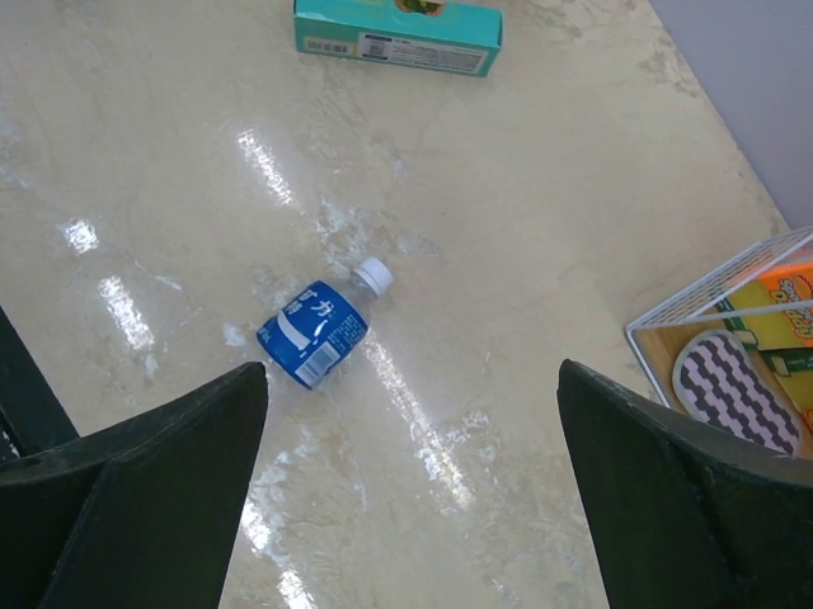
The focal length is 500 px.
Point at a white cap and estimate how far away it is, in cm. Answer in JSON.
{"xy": [374, 273], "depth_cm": 41.0}
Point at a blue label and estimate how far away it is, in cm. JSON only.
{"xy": [318, 329], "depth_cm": 37.9}
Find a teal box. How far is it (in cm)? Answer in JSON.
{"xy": [450, 37], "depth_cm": 44.7}
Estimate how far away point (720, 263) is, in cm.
52.9
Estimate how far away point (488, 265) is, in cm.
47.9
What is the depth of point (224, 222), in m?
0.437
